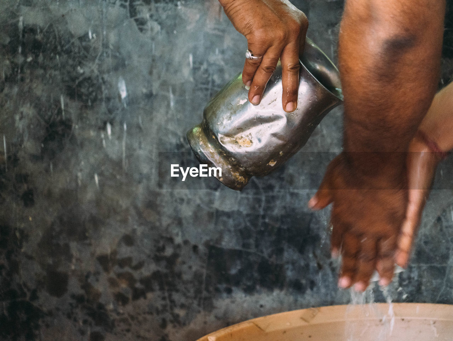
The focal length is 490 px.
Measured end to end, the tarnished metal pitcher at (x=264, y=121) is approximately 20.0 centimeters.
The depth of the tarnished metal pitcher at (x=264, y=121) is 59.0 centimeters.
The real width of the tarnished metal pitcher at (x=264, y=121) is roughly 11.7 centimeters.
